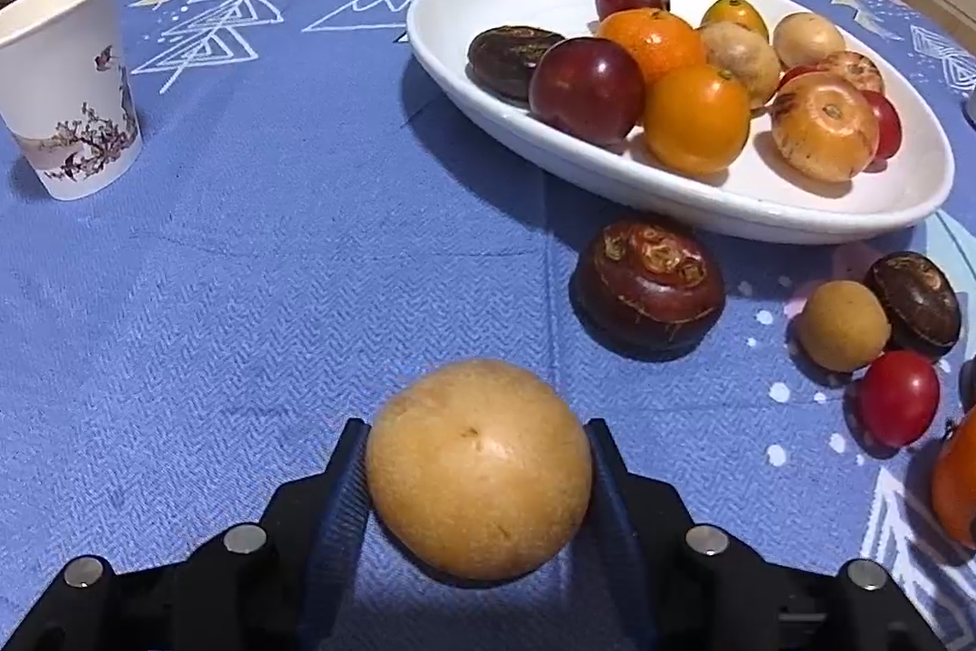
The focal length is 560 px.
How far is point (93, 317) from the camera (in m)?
0.151
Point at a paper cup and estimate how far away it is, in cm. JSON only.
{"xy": [47, 57], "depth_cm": 14.3}
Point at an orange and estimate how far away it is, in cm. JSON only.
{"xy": [696, 110], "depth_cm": 16.2}
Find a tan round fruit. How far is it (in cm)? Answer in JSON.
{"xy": [480, 466], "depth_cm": 9.5}
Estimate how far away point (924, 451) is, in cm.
12.5
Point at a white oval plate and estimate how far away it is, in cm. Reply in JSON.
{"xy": [771, 205], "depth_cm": 13.3}
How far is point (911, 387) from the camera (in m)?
0.116
